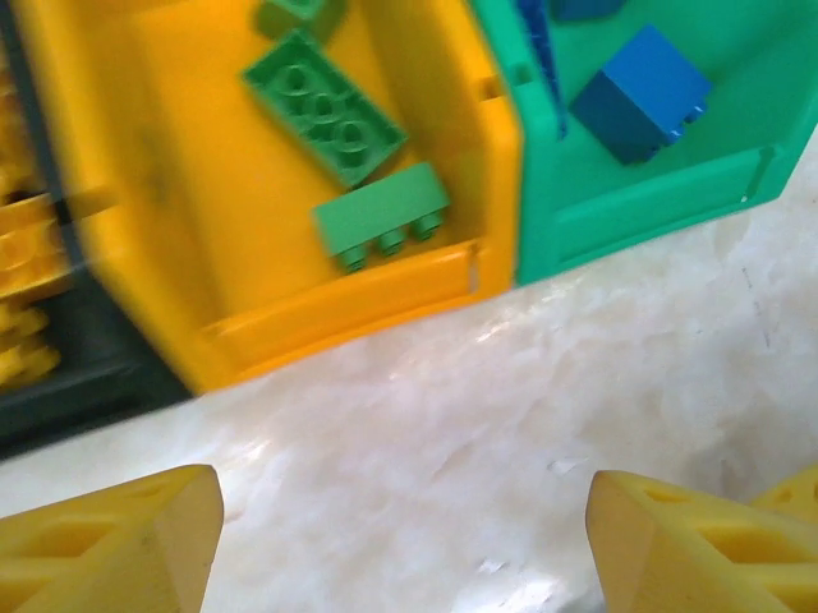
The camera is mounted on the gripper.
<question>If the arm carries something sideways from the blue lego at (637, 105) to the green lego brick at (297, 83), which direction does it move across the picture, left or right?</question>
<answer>Left</answer>
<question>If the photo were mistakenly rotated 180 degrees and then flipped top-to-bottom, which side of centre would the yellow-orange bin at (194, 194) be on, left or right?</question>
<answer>Right</answer>
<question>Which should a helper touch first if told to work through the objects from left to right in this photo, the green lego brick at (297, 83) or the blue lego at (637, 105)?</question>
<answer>The green lego brick</answer>
